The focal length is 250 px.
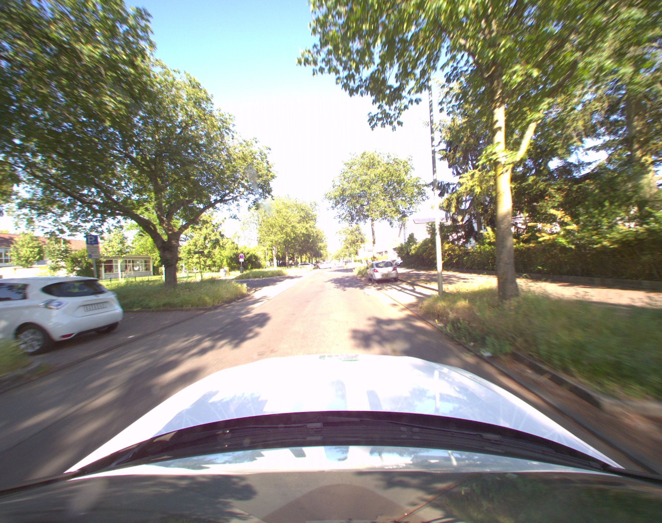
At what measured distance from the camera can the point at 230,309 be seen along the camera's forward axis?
356 inches

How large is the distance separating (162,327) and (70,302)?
6.96 feet

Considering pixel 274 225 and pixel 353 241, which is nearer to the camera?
pixel 274 225

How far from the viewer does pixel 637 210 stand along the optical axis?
846 centimetres

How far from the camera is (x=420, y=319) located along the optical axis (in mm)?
6464

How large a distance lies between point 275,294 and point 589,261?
13.2 metres

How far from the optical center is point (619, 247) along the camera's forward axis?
26.6 ft

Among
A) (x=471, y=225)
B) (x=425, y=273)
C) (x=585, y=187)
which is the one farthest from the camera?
(x=471, y=225)

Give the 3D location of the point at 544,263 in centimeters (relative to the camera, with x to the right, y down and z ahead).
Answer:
(934, 15, 1110)

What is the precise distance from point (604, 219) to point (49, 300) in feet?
53.7

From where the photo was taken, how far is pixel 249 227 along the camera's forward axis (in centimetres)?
2829

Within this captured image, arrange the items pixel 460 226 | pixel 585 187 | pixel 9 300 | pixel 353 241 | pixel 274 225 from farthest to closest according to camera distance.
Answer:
pixel 353 241 > pixel 274 225 > pixel 460 226 > pixel 585 187 > pixel 9 300

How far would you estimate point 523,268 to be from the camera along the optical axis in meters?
12.5

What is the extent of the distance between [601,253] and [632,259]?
136 cm

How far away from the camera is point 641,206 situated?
27.4 feet

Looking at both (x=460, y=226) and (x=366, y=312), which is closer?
(x=366, y=312)

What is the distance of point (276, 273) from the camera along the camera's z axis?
30215 mm

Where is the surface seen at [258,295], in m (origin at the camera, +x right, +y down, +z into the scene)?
(-4.07, 1.81, 13.02)

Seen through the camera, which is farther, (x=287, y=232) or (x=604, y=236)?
(x=287, y=232)

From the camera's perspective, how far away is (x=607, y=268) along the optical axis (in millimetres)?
8641

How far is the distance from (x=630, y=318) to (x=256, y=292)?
14.0 meters

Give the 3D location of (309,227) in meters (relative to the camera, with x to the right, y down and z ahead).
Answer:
(-4.24, -5.05, 39.56)

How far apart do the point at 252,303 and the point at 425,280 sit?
9.18m
